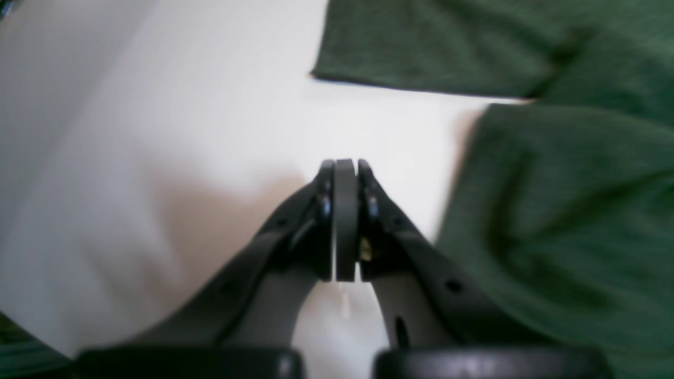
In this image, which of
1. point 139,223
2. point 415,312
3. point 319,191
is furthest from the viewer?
point 139,223

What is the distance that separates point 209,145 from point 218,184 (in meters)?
0.031

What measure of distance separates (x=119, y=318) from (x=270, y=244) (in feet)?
0.731

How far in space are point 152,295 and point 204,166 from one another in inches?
4.06

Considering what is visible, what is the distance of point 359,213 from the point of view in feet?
0.325

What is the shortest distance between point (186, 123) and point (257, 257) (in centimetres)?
19.4

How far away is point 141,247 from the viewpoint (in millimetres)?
218

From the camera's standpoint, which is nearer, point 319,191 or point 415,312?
point 415,312

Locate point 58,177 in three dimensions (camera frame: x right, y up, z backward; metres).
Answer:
(-0.258, 0.014, -0.255)

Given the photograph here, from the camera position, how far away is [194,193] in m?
0.211

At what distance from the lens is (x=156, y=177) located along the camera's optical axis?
22.3 centimetres

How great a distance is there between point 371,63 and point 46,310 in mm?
333

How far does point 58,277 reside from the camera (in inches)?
9.42

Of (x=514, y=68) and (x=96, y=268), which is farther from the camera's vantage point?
(x=96, y=268)

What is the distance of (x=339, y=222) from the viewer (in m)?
0.097

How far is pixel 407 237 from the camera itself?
0.253ft

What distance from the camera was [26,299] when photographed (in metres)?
0.248

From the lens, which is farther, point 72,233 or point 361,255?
point 72,233

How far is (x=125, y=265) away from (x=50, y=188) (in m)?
0.120

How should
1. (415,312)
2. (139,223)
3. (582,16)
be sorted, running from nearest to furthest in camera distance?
(415,312)
(582,16)
(139,223)

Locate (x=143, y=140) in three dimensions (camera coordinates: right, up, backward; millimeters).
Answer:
(-162, 43, -232)

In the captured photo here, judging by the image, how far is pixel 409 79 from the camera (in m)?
0.178

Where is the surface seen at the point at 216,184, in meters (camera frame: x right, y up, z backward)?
(-0.091, 0.006, -0.206)
